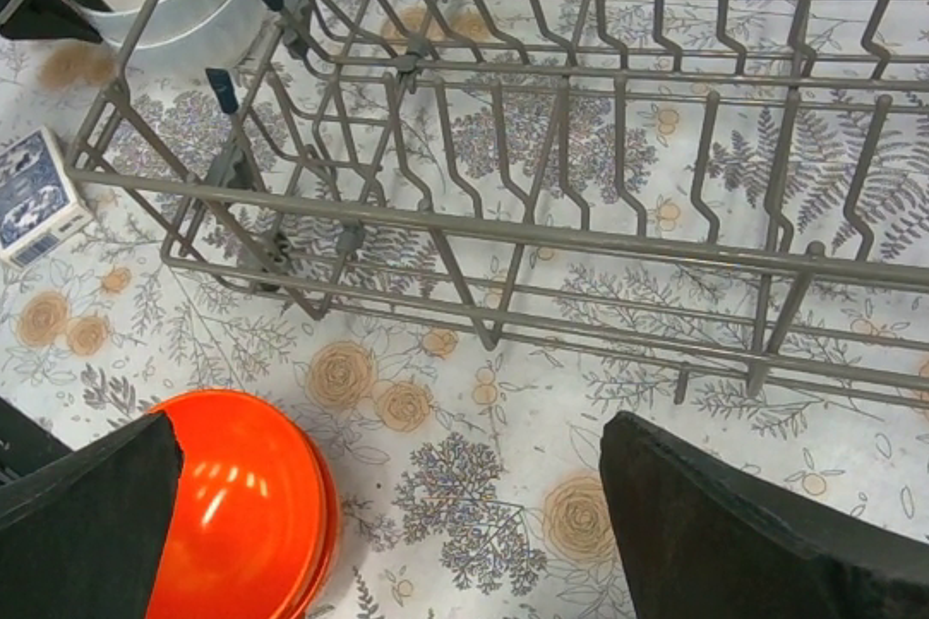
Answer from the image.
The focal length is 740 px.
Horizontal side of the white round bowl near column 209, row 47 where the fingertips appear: right
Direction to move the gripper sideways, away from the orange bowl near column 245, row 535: right.
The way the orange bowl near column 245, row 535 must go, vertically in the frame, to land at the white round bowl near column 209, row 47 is up.
